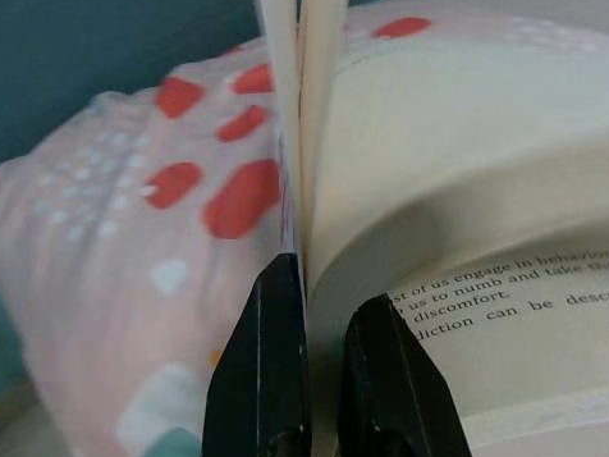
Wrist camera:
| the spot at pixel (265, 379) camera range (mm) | 72 |
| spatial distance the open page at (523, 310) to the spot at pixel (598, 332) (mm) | 14 |
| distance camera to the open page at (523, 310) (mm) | 115 |
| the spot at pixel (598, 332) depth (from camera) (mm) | 109 |
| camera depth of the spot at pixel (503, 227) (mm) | 128 |
